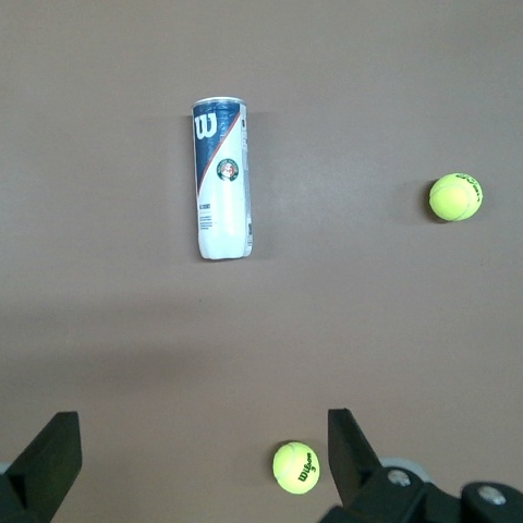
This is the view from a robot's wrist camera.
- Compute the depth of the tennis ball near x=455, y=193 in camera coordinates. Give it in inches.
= 22.4
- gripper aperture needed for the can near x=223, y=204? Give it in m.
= 0.070
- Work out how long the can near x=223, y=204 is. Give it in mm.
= 208
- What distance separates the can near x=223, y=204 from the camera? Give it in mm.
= 554
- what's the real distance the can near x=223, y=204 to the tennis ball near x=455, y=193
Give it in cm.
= 31.6
